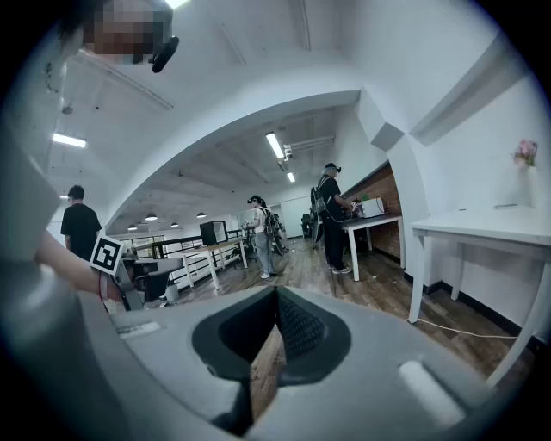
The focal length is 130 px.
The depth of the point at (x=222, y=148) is 3.07 m.
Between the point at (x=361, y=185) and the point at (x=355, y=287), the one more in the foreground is the point at (x=355, y=287).
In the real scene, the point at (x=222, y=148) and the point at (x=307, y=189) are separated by 3.87 m, point to point.
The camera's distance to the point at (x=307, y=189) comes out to 5.63 m.
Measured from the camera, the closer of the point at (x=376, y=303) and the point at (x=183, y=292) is the point at (x=376, y=303).
